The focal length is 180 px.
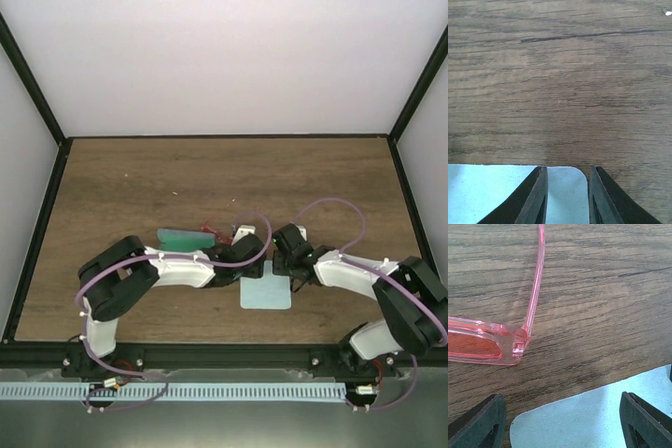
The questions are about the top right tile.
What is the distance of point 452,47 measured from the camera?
11.3cm

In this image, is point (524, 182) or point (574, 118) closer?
point (524, 182)

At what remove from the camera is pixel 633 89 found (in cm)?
9.7

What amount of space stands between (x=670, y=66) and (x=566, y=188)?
0.087 m

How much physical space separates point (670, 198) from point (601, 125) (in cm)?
5.2

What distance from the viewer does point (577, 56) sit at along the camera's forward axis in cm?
10.2

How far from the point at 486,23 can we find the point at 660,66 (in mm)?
104

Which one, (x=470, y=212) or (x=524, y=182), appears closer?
(x=524, y=182)

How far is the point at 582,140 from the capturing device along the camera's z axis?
10.0cm

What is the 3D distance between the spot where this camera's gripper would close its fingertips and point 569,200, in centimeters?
1.4

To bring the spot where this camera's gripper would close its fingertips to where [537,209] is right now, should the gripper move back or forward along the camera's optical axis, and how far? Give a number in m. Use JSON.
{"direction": "back", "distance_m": 0.028}

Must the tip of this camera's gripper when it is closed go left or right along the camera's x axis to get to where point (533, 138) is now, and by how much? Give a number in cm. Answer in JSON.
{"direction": "left", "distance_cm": 1.9}

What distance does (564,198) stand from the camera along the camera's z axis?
10.0cm

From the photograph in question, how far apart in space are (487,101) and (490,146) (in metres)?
0.026

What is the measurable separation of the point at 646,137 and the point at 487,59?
0.328 ft

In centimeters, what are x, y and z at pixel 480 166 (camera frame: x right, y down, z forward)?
(-4.6, 3.2, 10.7)

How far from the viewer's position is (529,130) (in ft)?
0.341

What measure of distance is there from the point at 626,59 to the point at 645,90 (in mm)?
20

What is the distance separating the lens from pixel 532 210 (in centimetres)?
5.8

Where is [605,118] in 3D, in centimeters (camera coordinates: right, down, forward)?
(2.5, 0.4, 9.8)

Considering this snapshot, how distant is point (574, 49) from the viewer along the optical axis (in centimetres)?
10.2

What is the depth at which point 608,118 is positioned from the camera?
0.322ft

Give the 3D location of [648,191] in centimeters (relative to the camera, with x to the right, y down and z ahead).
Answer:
(4.7, 4.2, 9.4)

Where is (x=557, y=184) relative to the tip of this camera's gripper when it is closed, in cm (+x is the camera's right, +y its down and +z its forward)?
(-0.6, 0.5, 0.5)
